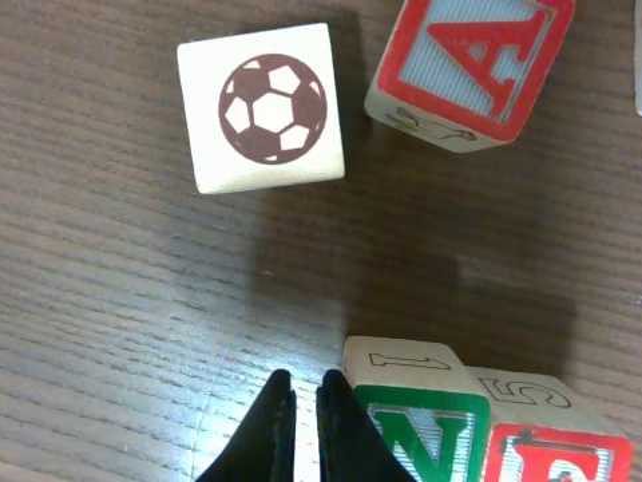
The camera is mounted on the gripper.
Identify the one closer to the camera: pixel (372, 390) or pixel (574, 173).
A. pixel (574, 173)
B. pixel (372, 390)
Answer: B
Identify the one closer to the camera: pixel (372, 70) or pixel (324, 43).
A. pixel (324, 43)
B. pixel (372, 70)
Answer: A
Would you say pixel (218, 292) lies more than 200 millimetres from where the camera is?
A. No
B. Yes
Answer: A
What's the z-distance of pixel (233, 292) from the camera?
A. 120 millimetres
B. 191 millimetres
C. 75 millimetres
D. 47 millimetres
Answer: A
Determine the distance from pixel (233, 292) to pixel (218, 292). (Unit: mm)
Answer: 4 millimetres.
